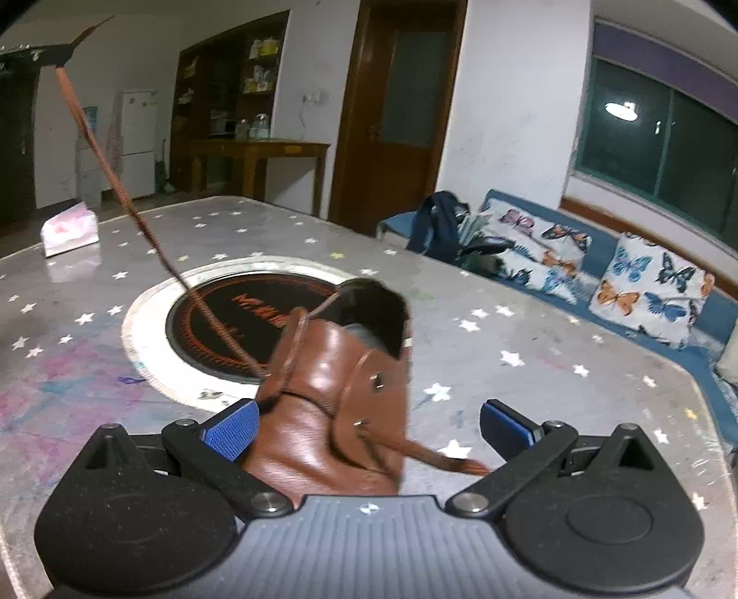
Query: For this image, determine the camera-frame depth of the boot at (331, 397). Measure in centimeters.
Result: around 17.1 centimeters
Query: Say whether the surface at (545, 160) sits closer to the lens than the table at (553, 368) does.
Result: nope
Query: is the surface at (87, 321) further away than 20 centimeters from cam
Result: yep
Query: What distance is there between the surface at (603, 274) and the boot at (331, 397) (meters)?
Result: around 1.853 meters
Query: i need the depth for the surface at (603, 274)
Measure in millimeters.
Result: around 1499 millimeters
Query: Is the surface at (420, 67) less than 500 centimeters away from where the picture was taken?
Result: yep
